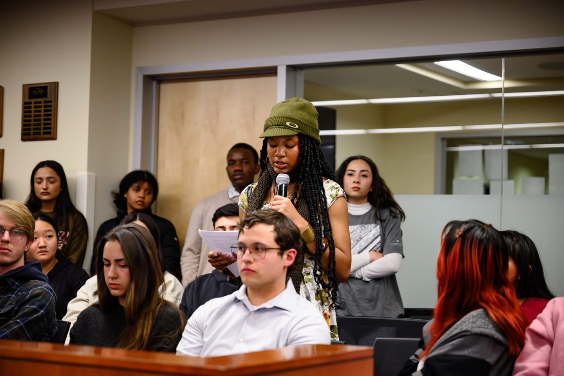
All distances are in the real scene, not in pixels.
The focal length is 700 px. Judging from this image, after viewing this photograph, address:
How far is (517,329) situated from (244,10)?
3.80m

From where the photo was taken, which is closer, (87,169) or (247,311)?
(247,311)

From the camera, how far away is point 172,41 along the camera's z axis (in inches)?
219

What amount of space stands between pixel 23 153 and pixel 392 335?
3.64 meters

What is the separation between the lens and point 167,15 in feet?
17.9

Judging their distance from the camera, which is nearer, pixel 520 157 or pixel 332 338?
pixel 332 338

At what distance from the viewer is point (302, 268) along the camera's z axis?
2604 mm

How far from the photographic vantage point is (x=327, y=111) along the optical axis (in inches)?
203

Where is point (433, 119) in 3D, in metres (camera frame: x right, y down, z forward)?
(1.05, -0.48, 4.83)

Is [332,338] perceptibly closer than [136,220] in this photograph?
Yes

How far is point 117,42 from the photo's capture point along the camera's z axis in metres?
5.57

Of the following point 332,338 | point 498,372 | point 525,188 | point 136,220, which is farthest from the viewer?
point 525,188

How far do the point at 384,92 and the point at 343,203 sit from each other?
8.03 feet

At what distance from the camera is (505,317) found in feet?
6.86

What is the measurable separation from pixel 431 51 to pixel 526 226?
1.34 m

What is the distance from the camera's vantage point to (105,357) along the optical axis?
1.63 metres

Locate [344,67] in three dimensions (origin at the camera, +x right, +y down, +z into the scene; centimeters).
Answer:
(46, -88, 510)

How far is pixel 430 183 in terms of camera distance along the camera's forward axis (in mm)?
4836

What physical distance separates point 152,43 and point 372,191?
239 centimetres

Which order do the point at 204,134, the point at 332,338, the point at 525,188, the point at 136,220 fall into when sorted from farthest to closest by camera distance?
1. the point at 204,134
2. the point at 525,188
3. the point at 136,220
4. the point at 332,338

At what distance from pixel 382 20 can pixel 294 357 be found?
12.2 ft

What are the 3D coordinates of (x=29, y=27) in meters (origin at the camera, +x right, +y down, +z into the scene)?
(-2.04, -1.29, 5.61)

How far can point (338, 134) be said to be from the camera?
16.6 ft
